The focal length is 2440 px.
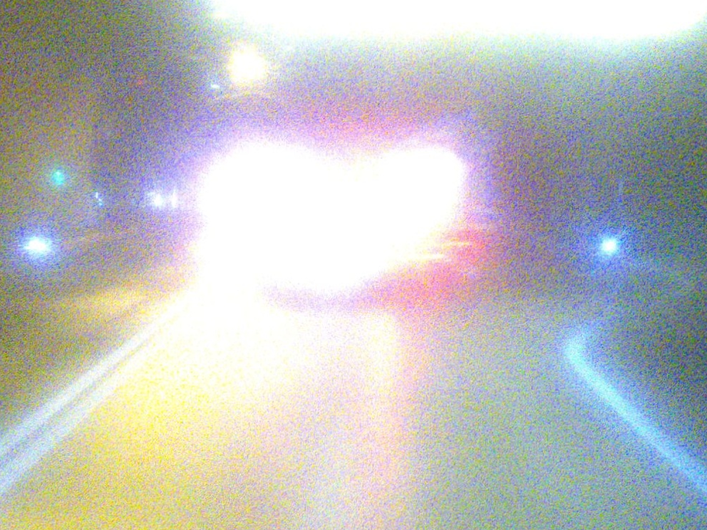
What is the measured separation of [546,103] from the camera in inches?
1496

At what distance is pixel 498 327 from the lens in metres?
38.0

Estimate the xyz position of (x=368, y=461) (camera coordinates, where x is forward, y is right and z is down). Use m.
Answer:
(37.88, 0.24, 3.03)

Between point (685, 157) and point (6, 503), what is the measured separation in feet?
90.4

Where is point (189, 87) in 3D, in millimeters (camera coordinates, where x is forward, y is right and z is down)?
(37901, -2541, -2738)

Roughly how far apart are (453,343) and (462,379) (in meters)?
0.57

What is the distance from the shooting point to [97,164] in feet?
124

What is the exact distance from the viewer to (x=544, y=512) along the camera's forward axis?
3793 cm

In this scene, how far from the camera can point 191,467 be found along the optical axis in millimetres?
37967

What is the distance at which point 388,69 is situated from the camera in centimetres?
3794

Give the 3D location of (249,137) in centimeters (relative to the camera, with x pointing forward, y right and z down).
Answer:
(3798, -161, -196)

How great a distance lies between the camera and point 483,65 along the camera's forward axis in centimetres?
3796

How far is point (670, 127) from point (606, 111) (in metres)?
1.01

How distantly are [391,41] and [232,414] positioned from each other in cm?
628

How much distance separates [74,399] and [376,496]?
21.6 metres

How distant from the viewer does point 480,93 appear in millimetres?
37931

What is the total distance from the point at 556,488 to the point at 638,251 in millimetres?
3876

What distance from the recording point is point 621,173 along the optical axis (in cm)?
3795
